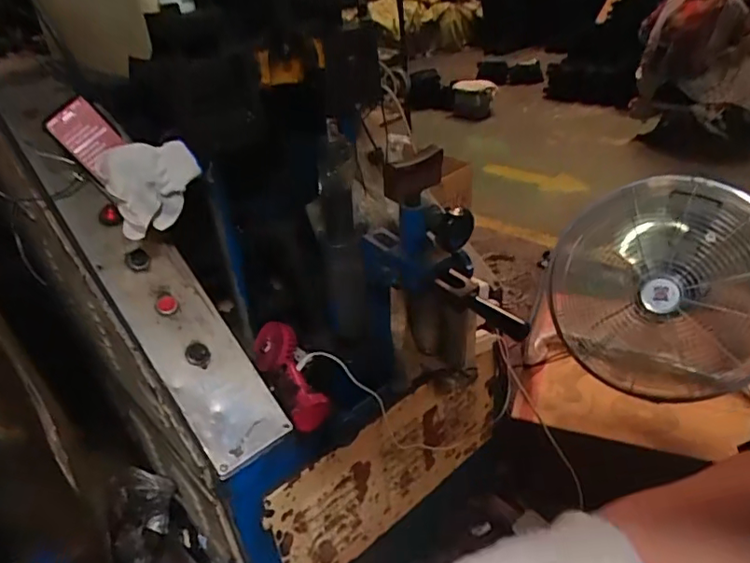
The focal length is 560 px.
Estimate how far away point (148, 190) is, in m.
0.710
